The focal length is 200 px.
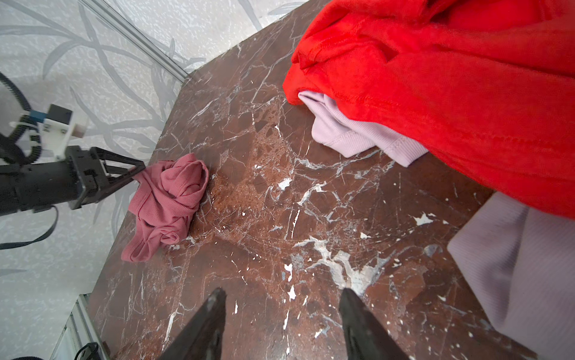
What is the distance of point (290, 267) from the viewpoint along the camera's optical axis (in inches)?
8.98

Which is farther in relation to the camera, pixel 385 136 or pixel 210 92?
pixel 210 92

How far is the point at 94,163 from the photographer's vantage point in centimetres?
30.7

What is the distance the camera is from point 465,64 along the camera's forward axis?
0.108m

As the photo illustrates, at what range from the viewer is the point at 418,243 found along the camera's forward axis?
0.552 feet

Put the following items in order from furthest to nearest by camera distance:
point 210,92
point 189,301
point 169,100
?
point 169,100, point 210,92, point 189,301

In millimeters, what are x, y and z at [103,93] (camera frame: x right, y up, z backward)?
(-530, 246, -606)

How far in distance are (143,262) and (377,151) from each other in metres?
0.487

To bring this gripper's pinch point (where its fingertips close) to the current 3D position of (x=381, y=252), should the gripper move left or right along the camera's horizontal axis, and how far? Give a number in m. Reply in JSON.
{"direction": "right", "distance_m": 0.092}

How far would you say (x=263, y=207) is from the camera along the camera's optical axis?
0.927ft

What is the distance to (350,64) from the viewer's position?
16.8cm

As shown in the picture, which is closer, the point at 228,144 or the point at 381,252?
the point at 381,252

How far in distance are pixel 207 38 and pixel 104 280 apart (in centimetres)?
67.9

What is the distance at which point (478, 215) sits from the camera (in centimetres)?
15.1

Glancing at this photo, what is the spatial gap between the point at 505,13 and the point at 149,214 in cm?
45.7

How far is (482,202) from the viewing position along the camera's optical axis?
0.154 meters

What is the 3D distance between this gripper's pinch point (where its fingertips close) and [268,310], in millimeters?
156

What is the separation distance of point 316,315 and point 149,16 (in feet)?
2.625

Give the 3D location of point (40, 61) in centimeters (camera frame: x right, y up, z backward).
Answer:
(-60.6, 28.3, -51.1)

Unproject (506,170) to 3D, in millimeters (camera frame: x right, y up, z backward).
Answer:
(128, 6, -114)

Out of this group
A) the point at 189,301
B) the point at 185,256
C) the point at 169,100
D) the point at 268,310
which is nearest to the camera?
the point at 268,310

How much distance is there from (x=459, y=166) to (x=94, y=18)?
904mm

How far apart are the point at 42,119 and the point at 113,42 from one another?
46.5 centimetres

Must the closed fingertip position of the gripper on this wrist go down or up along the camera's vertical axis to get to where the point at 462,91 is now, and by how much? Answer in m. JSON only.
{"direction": "up", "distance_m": 0.097}

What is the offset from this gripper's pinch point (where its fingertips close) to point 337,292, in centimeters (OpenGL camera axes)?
(5.5, -4.8, -9.6)

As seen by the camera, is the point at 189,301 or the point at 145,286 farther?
the point at 145,286

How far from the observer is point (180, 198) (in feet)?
1.150
